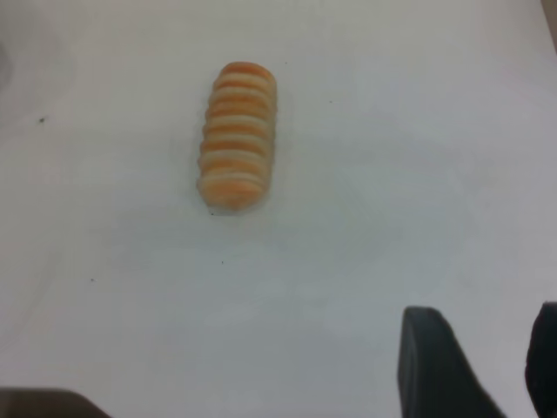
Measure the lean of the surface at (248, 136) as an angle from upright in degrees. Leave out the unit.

80

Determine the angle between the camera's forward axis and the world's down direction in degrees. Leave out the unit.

26

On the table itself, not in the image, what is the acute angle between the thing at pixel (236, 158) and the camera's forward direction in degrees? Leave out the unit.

0

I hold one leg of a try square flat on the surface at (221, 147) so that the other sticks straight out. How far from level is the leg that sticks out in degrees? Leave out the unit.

77

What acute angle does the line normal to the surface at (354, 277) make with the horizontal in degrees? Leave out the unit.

90

